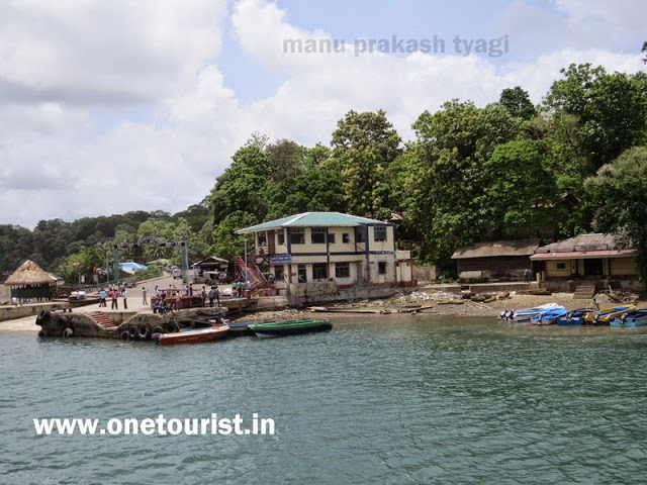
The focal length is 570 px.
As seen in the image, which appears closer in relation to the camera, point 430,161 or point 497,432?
point 497,432

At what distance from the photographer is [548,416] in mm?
18859

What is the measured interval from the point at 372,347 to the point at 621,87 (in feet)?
113

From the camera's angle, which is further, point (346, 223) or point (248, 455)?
point (346, 223)

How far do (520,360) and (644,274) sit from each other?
841 inches

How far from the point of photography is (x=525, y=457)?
15.7 metres

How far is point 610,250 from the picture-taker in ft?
151

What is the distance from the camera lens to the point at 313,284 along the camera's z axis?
1966 inches

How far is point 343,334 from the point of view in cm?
3728

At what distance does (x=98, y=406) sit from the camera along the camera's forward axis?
2217 cm

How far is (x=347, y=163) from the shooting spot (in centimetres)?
6581

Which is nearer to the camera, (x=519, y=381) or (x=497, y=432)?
(x=497, y=432)

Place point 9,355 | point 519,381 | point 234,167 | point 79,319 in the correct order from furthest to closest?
point 234,167, point 79,319, point 9,355, point 519,381

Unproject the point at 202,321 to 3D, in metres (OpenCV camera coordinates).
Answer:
(-8.47, 5.57, 40.12)

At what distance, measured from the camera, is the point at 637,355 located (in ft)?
88.9

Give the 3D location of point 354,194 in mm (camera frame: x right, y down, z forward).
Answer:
(3496, -5445, 64875)

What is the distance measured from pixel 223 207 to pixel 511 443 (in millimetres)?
60727

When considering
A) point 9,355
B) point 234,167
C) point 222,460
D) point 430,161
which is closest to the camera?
point 222,460

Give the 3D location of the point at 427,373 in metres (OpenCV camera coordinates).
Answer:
(4.59, 5.80, 25.36)

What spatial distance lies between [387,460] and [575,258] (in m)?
37.0

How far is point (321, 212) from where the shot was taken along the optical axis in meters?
57.1

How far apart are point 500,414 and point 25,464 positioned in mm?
14970

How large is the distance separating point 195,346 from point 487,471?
80.0ft
